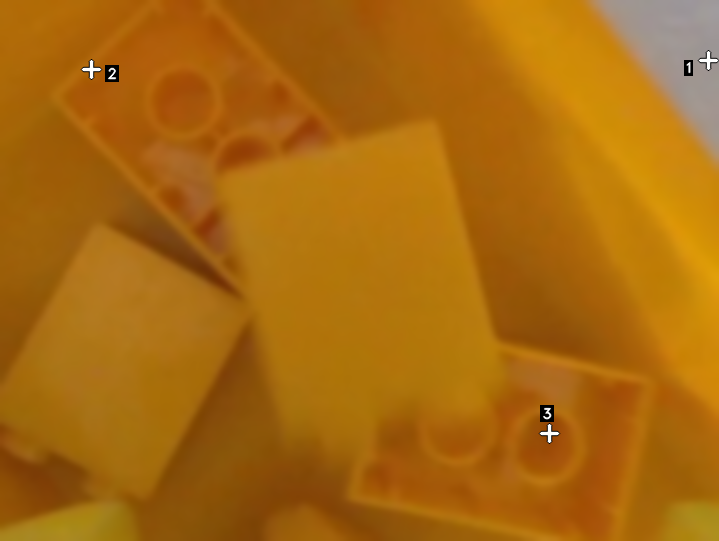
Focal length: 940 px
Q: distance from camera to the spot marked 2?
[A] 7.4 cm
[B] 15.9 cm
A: [B]
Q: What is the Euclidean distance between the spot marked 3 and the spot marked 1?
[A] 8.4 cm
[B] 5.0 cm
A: [A]
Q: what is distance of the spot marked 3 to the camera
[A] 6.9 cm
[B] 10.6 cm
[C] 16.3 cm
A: [C]
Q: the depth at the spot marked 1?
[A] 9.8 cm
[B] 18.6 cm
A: [B]
